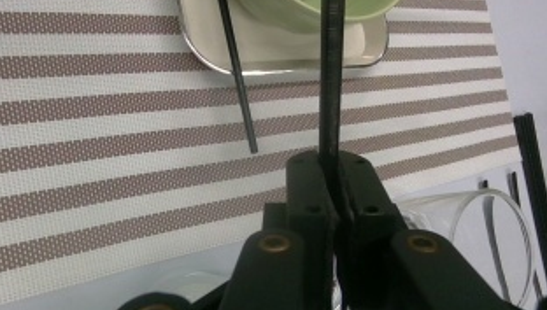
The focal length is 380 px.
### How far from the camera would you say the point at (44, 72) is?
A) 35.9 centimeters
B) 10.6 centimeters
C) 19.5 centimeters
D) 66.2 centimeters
C

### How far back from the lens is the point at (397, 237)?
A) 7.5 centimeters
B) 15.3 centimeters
A

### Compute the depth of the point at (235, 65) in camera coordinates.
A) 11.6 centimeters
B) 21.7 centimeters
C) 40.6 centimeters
B

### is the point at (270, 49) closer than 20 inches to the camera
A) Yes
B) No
A

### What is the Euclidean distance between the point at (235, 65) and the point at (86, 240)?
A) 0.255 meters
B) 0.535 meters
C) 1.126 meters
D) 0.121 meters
D

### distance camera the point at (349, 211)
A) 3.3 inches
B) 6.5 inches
A

